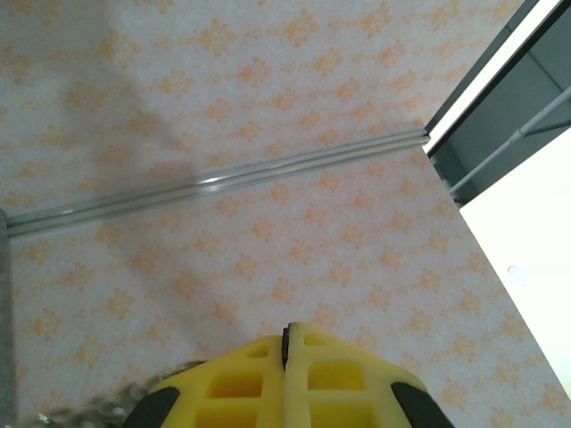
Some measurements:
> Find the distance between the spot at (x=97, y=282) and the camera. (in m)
0.667 meters.
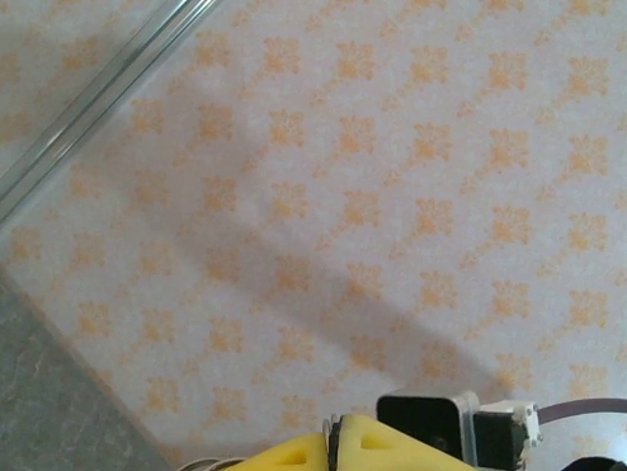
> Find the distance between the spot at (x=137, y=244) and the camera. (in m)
0.684 meters.
